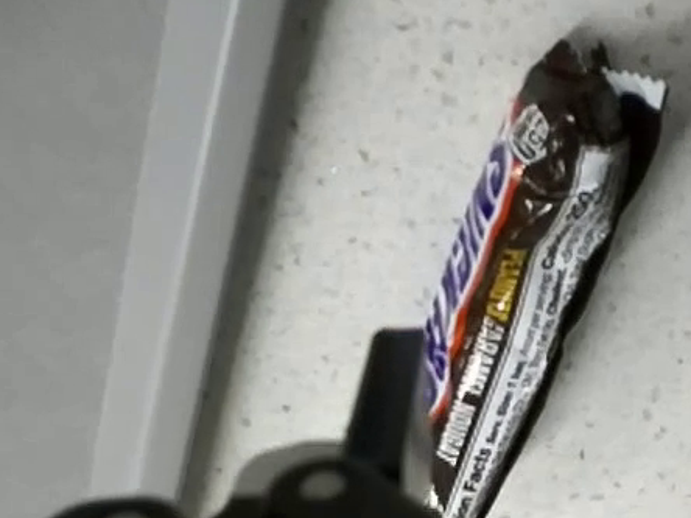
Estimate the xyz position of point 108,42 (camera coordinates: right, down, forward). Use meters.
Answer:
(-0.045, -0.042, 0.229)

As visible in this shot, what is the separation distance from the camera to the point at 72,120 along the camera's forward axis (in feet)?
0.78

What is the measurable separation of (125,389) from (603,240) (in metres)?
0.12

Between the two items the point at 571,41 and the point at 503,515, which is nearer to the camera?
the point at 571,41

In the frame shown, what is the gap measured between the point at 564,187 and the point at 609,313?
62mm

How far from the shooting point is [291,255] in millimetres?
262

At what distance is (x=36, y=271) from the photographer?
25.6 cm

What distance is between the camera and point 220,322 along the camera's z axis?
0.27m

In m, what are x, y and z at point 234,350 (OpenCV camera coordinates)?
(-0.026, 0.022, 0.277)

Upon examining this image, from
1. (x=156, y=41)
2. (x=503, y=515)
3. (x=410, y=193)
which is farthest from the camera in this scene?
(x=503, y=515)

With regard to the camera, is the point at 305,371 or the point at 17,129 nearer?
the point at 17,129

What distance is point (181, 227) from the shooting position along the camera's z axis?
24.5cm

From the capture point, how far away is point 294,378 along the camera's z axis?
0.28 m

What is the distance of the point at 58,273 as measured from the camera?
10.11 inches

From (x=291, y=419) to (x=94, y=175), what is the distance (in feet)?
0.27

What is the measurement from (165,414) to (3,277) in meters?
0.05

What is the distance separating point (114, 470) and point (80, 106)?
0.10 metres

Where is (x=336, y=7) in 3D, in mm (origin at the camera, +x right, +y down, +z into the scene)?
(-1, -50, 229)

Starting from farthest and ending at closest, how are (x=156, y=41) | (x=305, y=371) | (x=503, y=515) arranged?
(x=503, y=515) > (x=305, y=371) > (x=156, y=41)

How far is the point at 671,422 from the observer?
0.30 meters

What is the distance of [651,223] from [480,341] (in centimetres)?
5.1

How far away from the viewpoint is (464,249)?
0.25 metres
